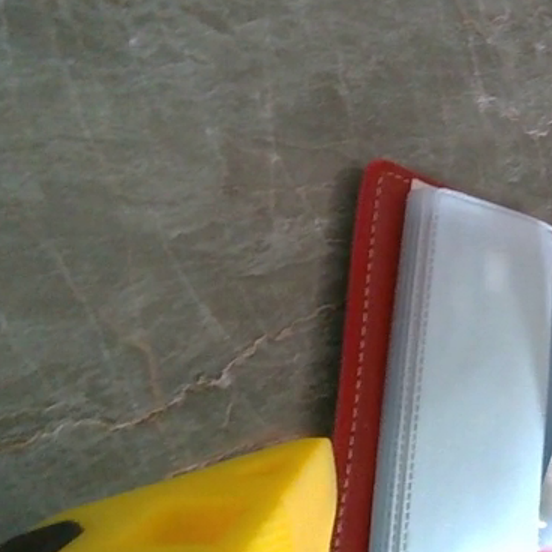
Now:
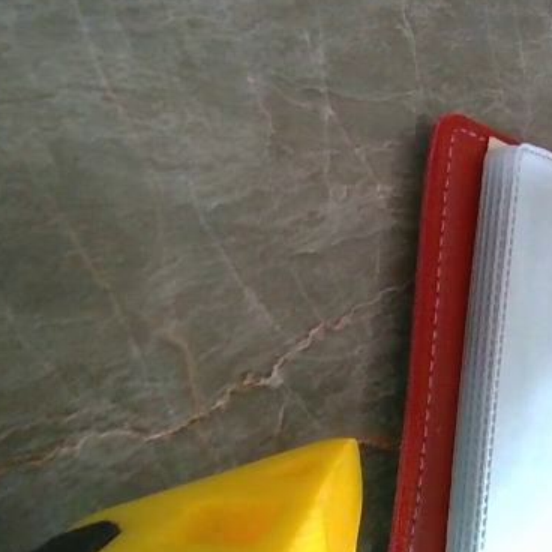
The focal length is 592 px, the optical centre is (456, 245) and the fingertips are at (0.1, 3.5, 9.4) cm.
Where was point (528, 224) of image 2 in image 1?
[446, 254]
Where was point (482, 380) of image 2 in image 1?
[405, 387]
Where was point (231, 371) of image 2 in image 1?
[187, 373]
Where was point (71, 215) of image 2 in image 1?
[57, 241]
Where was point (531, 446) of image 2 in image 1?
[449, 444]
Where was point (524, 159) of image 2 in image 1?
[442, 201]
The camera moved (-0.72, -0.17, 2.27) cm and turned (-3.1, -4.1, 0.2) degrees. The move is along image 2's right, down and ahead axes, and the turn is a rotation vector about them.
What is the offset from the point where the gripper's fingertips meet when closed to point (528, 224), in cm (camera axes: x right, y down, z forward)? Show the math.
Same point in image 1: (446, 254)
Lens distortion: small
Without the rotation = (446, 254) rotated by (3.1, 4.1, -0.2) degrees = (488, 222)
Shift in x = 488 − 528 = -40 px
Pixels from centre = 488 − 456 = 32 px
Depth = (focal length × move right − pixels from centre × move ahead) ÷ shift = (592 × (-0.72) − 32 × 2.27) ÷ (-40) = (-426.24 − 72.64) ÷ (-40) = -498.88 ÷ (-40) = 12.5 cm
Right of the camera = (x − centre x) × depth ÷ focal length = (528 − 456) × 12.5 ÷ 592 = 1.5 cm
Down from the camera = (y − centre y) × depth ÷ focal length = (224 − 245) × 12.5 ÷ 592 = -0.4 cm
Offset = (right, down, depth) − fingertips = (1.5, -0.4, 12.5) − (0.1, 3.5, 9.4) = (1.4, -3.9, 3.1) cm
Would closing now pinch that exact spot? no
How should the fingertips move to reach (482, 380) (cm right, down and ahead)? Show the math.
Same point in image 1: (405, 387)
Lens distortion: small
Without the rotation = (405, 387) rotated by (3.1, 4.1, -0.2) degrees = (448, 353)
Shift in x = 448 − 482 = -34 px
Pixels from centre = 448 − 456 = -8 px
Depth = (focal length × move right − pixels from centre × move ahead) ÷ shift = (592 × (-0.72) − (-8) × 2.27) ÷ (-34) = (-426.24 − (-18.16)) ÷ (-34) = -408.08 ÷ (-34) = 12.0 cm
Right of the camera = (x − centre x) × depth ÷ focal length = (482 − 456) × 12.0 ÷ 592 = 0.5 cm
Down from the camera = (y − centre y) × depth ÷ focal length = (380 − 245) × 12.0 ÷ 592 = 2.7 cm
Offset = (right, down, depth) − fingertips = (0.5, 2.7, 12.0) − (0.1, 3.5, 9.4) = (0.4, -0.8, 2.6) cm
Would closing now pinch that exact spot? no
